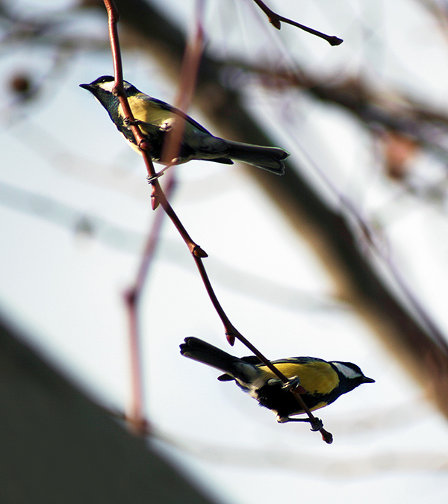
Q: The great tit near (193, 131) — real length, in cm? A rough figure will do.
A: Roughly 14 cm
